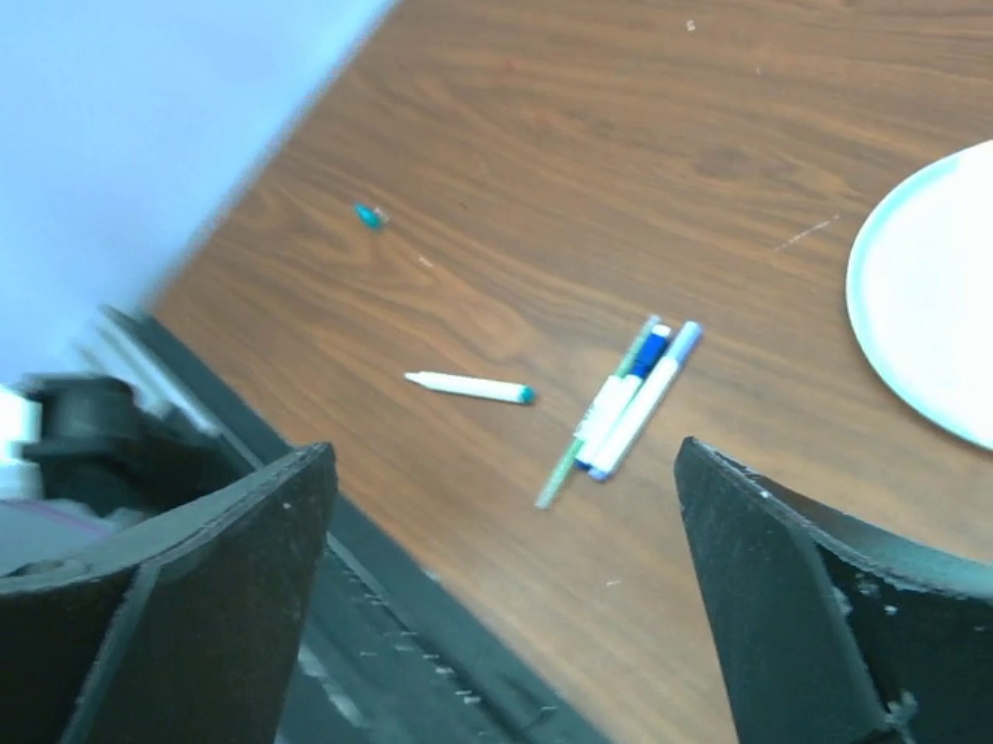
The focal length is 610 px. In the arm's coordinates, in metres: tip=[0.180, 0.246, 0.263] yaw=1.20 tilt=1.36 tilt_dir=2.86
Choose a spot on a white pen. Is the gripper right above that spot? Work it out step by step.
White pen: pixel (649, 396)
Going straight down, the gripper lands at: (670, 591)
Error right in the picture ≈ 0.002 m
Error up in the picture ≈ 0.122 m
Picture right, in the arm's axes = (cos(yaw), sin(yaw)) = (cos(1.20), sin(1.20)) = (0.362, 0.932)
Picture up, in the arm's axes = (-sin(yaw), cos(yaw)) = (-0.932, 0.362)
Move = error right × picture right + error up × picture up = 0.002 × (0.362, 0.932) + 0.122 × (-0.932, 0.362) = (-0.113, 0.046) m
Goal = tip + move = (0.180, 0.246) + (-0.113, 0.046) = (0.067, 0.292) m
Distance to move = √((-0.113)² + 0.046²) = 0.122 m
Lined up (within 0.02 m)? 0.122 ≥ 0.02, so no
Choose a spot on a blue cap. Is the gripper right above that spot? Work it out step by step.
Blue cap: pixel (649, 352)
Going straight down, the gripper lands at: (670, 591)
Error right in the picture ≈ 0.006 m, after correcting for the viewing angle (in raw pixels, the point is left of the landing spot)
Error up in the picture ≈ 0.150 m
Picture right, in the arm's axes = (cos(yaw), sin(yaw)) = (cos(1.20), sin(1.20)) = (0.362, 0.932)
Picture up, in the arm's axes = (-sin(yaw), cos(yaw)) = (-0.932, 0.362)
Move = error right × picture right + error up × picture up = 0.006 × (0.362, 0.932) + 0.150 × (-0.932, 0.362) = (-0.138, 0.060) m
Goal = tip + move = (0.180, 0.246) + (-0.138, 0.060) = (0.042, 0.306) m
Distance to move = √((-0.138)² + 0.060²) = 0.150 m
Lined up (within 0.02 m)? 0.150 ≥ 0.02, so no
